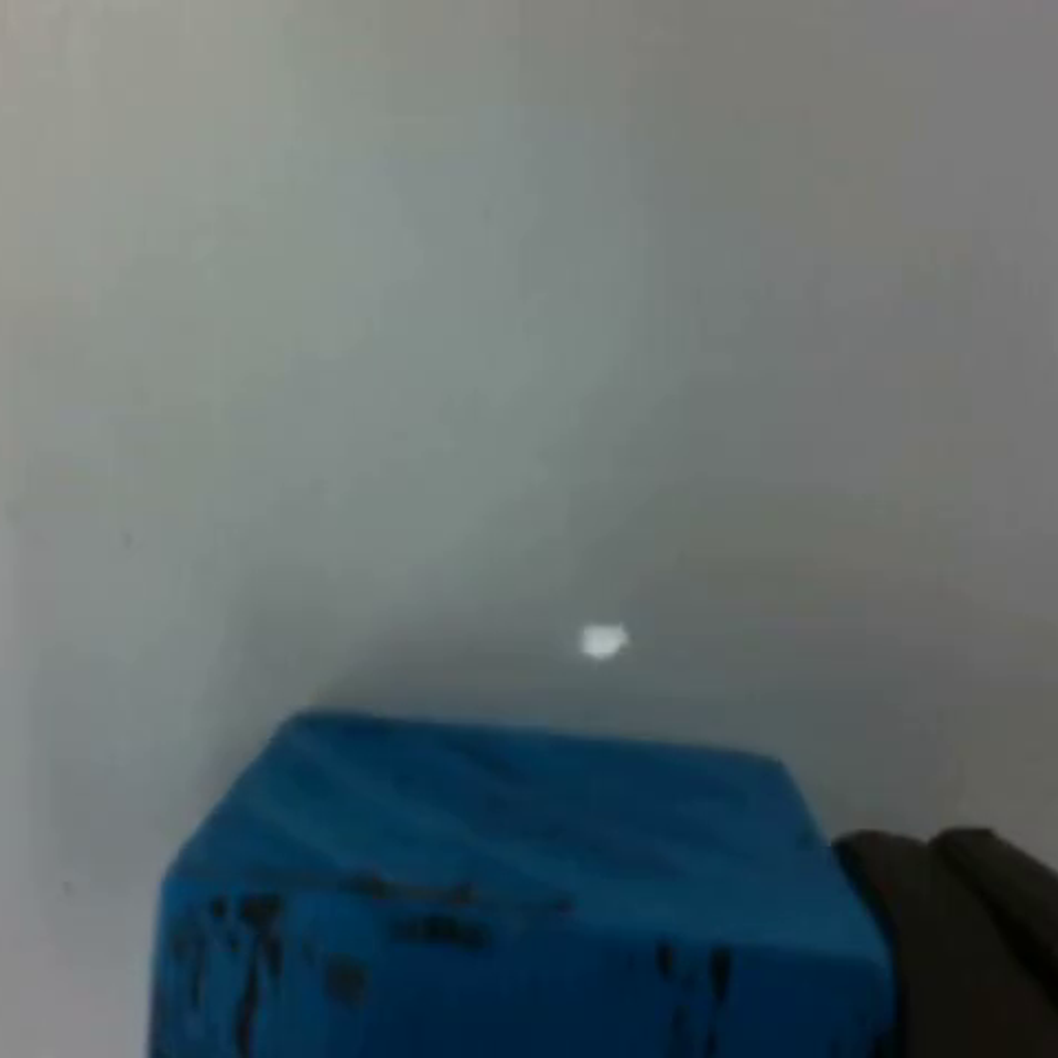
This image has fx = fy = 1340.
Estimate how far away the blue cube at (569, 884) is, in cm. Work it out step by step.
Physical size ≈ 5.3 cm
Endpoints: (164, 884), (849, 884)
Size in pixels = 849 − 164 = 685 px
Distance = focal length × physical size ÷ size in pixels = 1340 × 5.3 ÷ 685 = 10.4 cm
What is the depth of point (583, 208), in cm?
13.3
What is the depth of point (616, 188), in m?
0.133
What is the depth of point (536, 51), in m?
0.132
